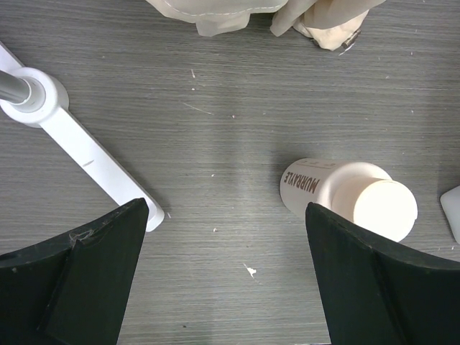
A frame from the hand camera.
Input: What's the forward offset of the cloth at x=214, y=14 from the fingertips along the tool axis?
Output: approx. 44 millimetres
